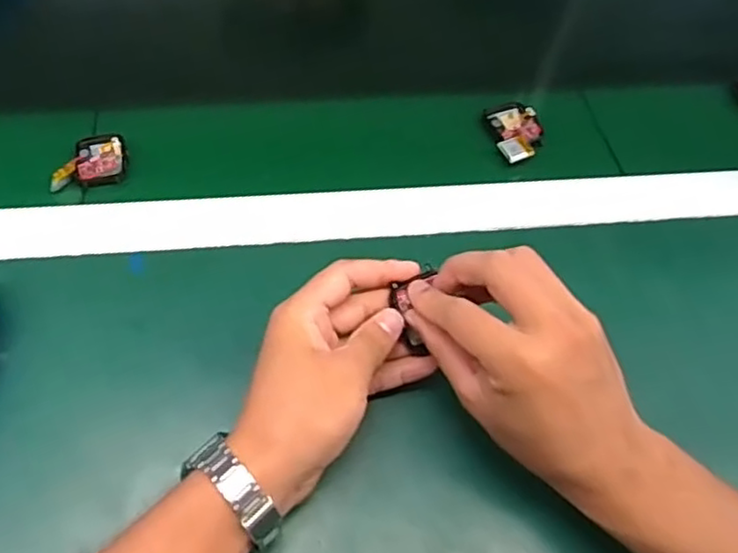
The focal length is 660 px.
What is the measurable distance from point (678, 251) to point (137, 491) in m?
0.377

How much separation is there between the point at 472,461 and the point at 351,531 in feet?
0.250

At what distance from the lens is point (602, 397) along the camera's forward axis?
13.28 inches

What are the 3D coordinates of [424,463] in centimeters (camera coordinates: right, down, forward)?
(2.8, 9.9, 39.1)

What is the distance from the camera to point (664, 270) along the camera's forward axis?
0.468 meters

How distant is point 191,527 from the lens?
0.315m

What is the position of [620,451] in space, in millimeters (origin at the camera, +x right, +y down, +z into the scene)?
(117, 79, 344)

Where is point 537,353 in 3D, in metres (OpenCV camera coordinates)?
(0.074, 0.031, 0.315)

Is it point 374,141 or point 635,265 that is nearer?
point 635,265

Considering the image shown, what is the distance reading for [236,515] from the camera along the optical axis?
317 millimetres

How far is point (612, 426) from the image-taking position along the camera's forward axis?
1.123 feet

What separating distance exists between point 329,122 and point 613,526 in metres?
0.345

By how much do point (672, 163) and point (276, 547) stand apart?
47.8cm

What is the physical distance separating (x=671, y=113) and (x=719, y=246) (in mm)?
180

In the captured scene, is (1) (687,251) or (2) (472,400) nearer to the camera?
(2) (472,400)

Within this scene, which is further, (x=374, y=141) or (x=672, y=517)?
(x=374, y=141)

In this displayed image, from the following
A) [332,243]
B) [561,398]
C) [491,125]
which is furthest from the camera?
[491,125]

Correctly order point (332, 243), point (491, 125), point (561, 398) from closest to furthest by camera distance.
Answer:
point (561, 398) → point (332, 243) → point (491, 125)

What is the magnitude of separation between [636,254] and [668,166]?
0.646ft

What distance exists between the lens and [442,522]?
38.1cm

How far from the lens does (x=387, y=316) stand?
38.2 centimetres

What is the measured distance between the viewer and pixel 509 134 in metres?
0.520

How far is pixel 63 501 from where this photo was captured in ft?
1.189
